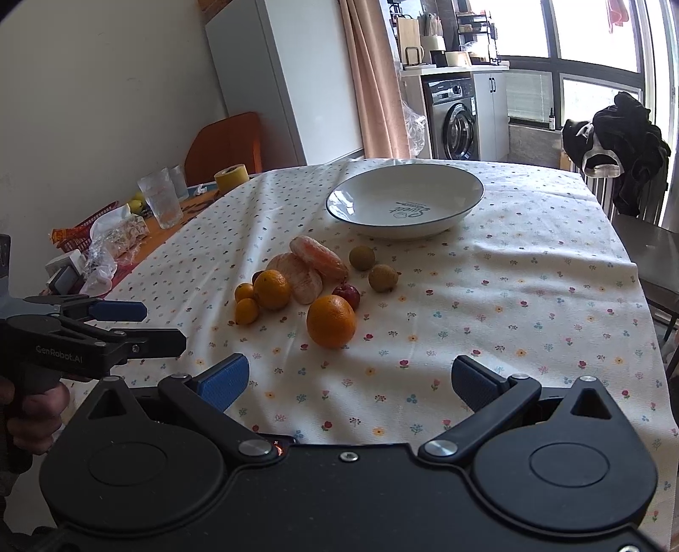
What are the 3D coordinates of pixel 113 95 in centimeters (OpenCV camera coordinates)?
(-102.8, -80.9, 91.2)

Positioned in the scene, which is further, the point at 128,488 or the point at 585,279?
the point at 585,279

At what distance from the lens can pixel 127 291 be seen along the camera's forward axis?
0.416 m

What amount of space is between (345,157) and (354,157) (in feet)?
0.161

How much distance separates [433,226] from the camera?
1.054ft

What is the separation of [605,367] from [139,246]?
0.763m

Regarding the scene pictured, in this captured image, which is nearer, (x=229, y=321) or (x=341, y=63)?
(x=229, y=321)

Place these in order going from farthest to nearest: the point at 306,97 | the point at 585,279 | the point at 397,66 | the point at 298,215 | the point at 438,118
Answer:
the point at 438,118
the point at 397,66
the point at 306,97
the point at 298,215
the point at 585,279

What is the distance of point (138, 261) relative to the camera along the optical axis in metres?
0.509

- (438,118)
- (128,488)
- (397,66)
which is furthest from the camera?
(438,118)

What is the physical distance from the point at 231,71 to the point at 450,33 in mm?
2114

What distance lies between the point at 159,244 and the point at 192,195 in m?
0.300

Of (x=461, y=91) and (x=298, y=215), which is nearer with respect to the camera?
(x=298, y=215)

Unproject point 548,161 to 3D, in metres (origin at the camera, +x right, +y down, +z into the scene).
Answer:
(1.747, -1.045, 2.217)

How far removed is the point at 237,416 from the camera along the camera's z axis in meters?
0.219

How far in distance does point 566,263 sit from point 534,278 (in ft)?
0.144

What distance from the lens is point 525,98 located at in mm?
2121

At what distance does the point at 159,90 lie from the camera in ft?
3.486

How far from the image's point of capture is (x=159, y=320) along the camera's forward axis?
0.336 metres

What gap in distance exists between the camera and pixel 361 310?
28.7 centimetres

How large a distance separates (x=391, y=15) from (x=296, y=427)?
75.12 inches

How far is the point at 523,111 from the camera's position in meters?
2.197

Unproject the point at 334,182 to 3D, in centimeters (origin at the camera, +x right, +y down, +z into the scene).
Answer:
(-2.6, -18.6, 57.8)
